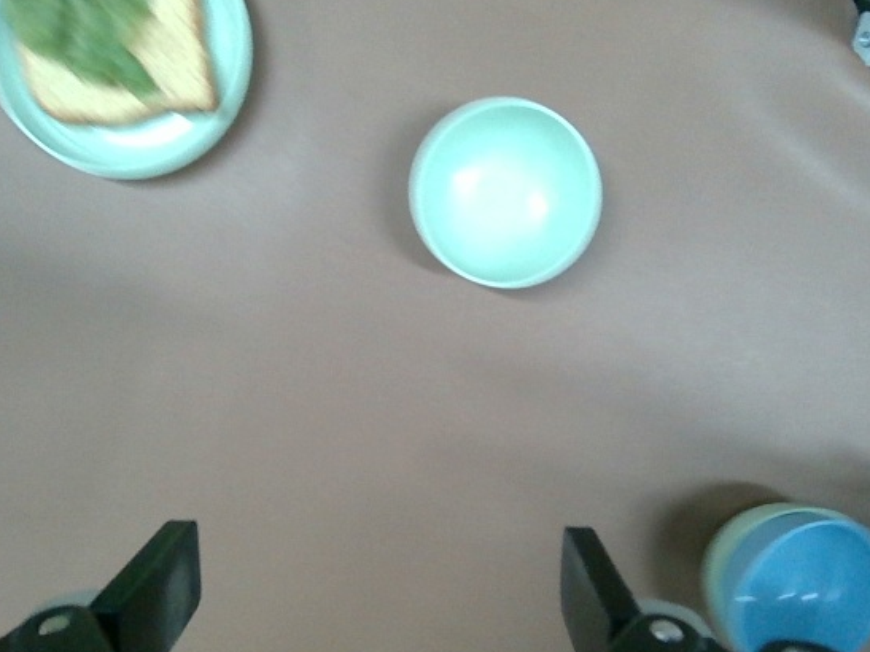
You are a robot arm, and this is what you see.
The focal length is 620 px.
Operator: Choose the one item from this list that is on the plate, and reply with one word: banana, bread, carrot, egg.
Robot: Bread
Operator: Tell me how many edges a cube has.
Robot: A cube has 12 edges.
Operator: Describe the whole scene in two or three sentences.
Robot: A plain greyish-brown surface is seen from above, with an empty mint-green bowl near the upper middle and a matching plate holding a slice of bread and something leafy and green at the top left. At the bottom right, a blue cup or bowl sits inside a pale green one. Two black gripper fingers reach in from the bottom edge.
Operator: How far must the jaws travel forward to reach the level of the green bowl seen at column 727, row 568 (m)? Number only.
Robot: 0.293
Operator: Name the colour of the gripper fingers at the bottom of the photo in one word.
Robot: Black
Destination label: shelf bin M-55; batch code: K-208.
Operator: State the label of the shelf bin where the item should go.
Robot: Shelf bin M-55
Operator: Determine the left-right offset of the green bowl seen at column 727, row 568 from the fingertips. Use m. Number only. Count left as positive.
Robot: -0.246
